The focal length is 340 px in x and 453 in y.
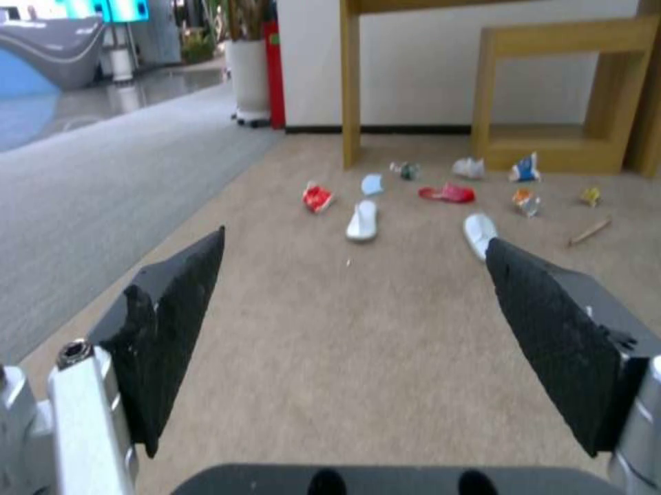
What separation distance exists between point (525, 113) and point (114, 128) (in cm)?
330.4

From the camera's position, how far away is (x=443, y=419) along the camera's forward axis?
612 mm

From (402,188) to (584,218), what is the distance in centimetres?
66.6

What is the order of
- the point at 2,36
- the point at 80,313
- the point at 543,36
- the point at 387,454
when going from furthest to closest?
the point at 2,36, the point at 543,36, the point at 80,313, the point at 387,454

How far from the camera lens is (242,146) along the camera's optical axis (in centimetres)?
222.7

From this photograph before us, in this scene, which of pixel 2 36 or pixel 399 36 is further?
pixel 2 36

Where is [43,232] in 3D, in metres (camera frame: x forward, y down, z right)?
(1.367, -0.051, -1.198)

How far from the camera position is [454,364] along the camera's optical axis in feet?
2.320

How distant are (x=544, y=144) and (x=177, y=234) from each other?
163.3 centimetres

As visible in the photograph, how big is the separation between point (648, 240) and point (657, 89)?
25.94 inches

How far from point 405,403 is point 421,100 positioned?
1776mm

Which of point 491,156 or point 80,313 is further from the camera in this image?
point 491,156

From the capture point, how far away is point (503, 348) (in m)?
0.731

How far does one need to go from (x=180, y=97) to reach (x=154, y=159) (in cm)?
252.7

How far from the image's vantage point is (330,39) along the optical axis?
2107 mm

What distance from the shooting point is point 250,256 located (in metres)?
1.108

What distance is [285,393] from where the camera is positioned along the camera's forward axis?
0.680 meters

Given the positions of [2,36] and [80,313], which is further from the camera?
[2,36]

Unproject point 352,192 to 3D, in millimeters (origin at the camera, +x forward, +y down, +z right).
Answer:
(1469, -188, 100)

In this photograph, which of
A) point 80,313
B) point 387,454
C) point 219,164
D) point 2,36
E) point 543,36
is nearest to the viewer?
point 387,454

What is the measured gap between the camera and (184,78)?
18.508 ft

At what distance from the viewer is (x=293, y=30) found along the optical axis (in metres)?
2.148

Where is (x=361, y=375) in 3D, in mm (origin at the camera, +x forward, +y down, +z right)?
(704, 200, 67)
